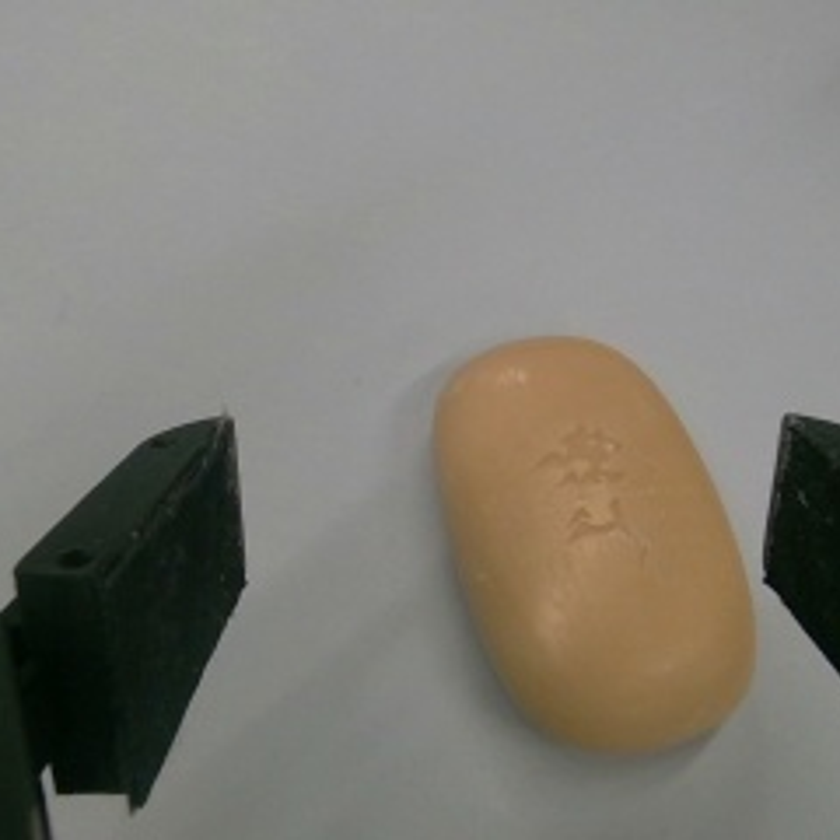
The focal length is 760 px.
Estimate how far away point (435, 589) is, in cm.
16.6
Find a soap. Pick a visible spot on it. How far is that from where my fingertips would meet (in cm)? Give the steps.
Where the fingertips would meet: pixel (492, 470), depth ≈ 11.4 cm
Soap: pixel (593, 537), depth ≈ 14.6 cm
Forward = object depth − fingertip depth = 14.6 − 11.4 = 3.2 cm
Right of the fingertips ≈ 2.2 cm
Down from the fingertips ≈ 1.5 cm
Distance = √(forward² + right² + down²) = √(3.2² + 2.2² + 1.5²) = 4.2 cm
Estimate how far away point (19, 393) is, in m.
0.186
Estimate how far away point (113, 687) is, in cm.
6.7
